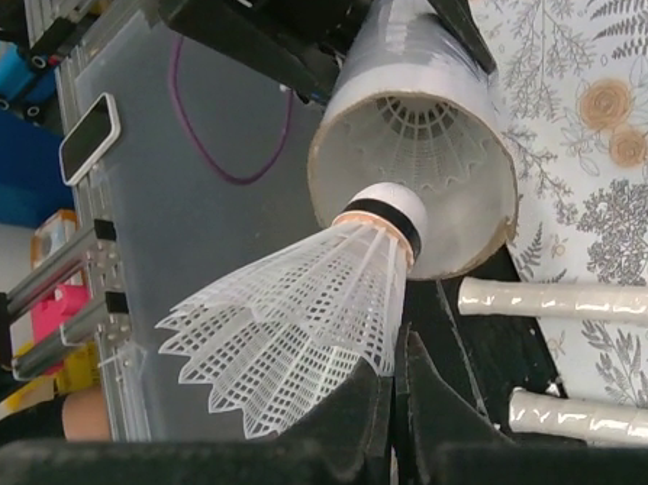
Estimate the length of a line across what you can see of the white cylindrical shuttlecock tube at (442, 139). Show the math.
Physical size ~ 6.3 cm
Endpoints: (335, 88), (514, 174)
Size in pixels = sqrt((514 - 335)**2 + (174 - 88)**2) = 199 px
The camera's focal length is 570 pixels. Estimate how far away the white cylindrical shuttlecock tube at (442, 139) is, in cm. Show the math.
Depth = focal length * physical size / size in pixels = 570 * 6.3 / 199 = 18.0 cm
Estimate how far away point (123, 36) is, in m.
0.82
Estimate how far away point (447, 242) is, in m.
0.20
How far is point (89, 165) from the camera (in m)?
0.82
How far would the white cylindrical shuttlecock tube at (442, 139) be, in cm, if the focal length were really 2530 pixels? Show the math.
Depth = focal length * physical size / size in pixels = 2530 * 6.3 / 199 = 80.1 cm
